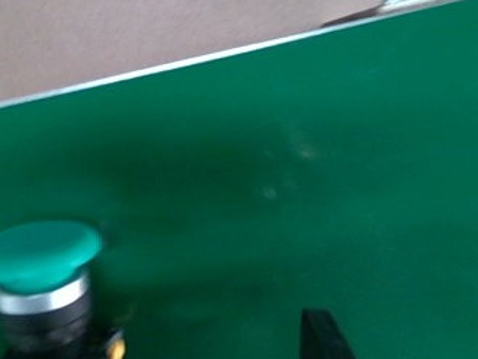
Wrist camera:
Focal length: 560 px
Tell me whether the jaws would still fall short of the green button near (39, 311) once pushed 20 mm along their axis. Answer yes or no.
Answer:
no
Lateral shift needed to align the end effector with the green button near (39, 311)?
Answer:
It's 3.1 cm to the left.
